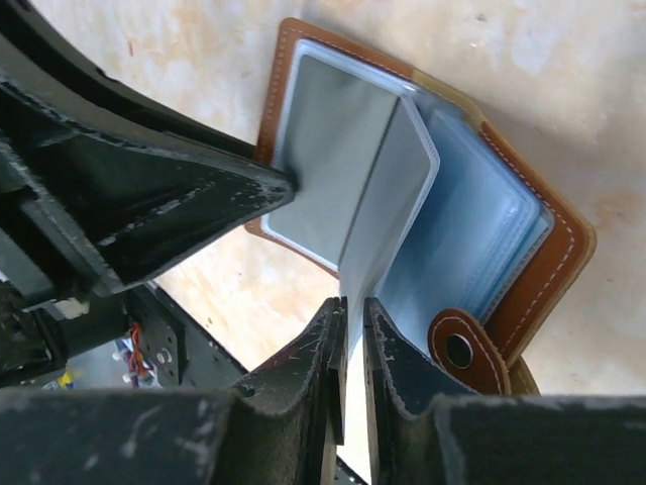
Estimate, in the real 3D scene, the distance from the surface at (491, 66) to the surface at (221, 333). Answer: 26.6 centimetres
Estimate, in the real 3D scene, the distance from the surface at (466, 172) to the surface at (90, 333). Answer: 37.2 centimetres
Estimate, in the real 3D scene, the distance from the surface at (295, 210) to the surface at (352, 446). Answer: 14.9 centimetres
What's nearer the camera in this picture, the surface at (221, 333) or the surface at (491, 66)? Answer: The surface at (491, 66)
Which lies at a shorter distance from the camera: the surface at (352, 446) or the surface at (466, 172)? Answer: The surface at (466, 172)
Say the depth of the surface at (90, 333). Answer: 39.4 centimetres
Guess how far the surface at (295, 210) is from the lens. Answer: 20.3 centimetres
Need depth of the surface at (211, 167) from the camera. Answer: 16.8 centimetres
